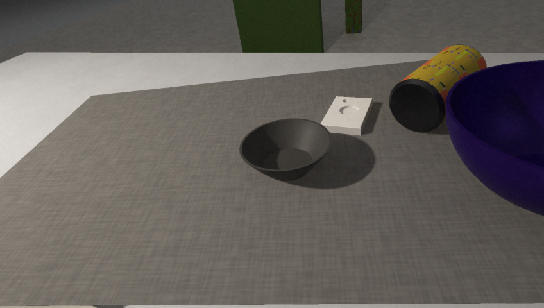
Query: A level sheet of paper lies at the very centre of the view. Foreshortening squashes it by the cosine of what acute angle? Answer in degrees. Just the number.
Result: 55
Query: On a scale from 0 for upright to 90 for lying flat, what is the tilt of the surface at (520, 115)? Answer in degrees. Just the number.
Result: 40
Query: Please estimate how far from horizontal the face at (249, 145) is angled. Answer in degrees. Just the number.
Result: 57
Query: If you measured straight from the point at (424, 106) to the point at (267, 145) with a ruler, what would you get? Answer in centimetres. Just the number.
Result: 18.0
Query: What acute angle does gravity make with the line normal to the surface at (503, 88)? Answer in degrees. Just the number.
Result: 72
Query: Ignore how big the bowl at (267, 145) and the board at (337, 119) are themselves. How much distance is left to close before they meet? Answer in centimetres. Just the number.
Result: 3.5
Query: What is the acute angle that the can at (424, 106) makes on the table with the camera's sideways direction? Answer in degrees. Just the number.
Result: 44
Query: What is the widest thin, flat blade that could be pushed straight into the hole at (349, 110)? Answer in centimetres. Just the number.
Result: 2.5
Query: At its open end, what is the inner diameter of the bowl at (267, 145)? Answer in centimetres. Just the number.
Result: 9.5
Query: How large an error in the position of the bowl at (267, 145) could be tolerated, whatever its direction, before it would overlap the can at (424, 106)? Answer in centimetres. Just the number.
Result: 8.9
